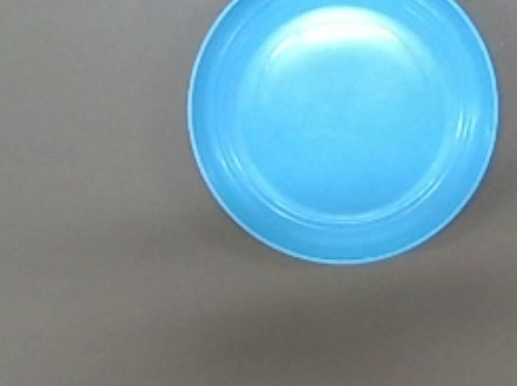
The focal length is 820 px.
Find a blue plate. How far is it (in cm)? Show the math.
Location: (345, 87)
Edges: (188, 109), (496, 109)
Span in the image = 496 − 188 = 308 px
Physical span ≈ 19.7 cm
Distance = focal length × physical span ÷ span in the image = 820 × 19.7 ÷ 308 = 52.4 cm
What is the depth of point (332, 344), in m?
0.578
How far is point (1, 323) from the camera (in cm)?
57.7
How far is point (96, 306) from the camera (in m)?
0.574
